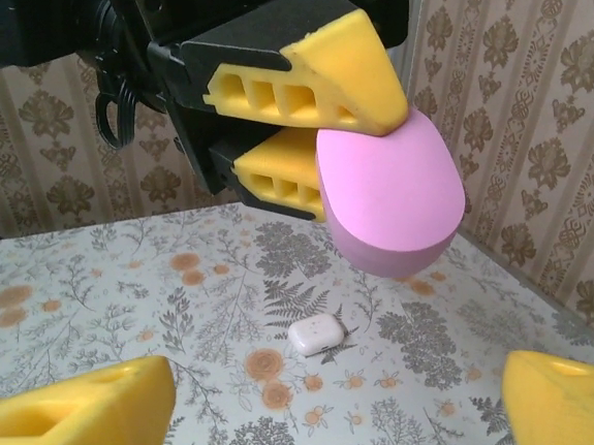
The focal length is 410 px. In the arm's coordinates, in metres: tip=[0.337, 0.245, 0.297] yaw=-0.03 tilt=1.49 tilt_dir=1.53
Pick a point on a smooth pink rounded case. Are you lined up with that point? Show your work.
Smooth pink rounded case: pixel (387, 194)
Where the gripper would land if lowered vertically: below the picture
Gap right in the picture ≈ 0.012 m
Gap up in the picture ≈ 0.038 m
Picture right, in the arm's axes = (cos(yaw), sin(yaw)) = (cos(-0.03), sin(-0.03)) = (1.000, -0.030)
Picture up, in the arm's axes = (-sin(yaw), cos(yaw)) = (0.030, 1.000)
Move = gap right × picture right + gap up × picture up = 0.012 × (1.000, -0.030) + 0.038 × (0.030, 1.000) = (0.013, 0.038) m
Goal = tip + move = (0.337, 0.245) + (0.013, 0.038) = (0.350, 0.283) m
Distance to move = √(0.013² + 0.038²) = 0.040 m
Lined up (within 0.02 m)? 0.040 ≥ 0.02, so no
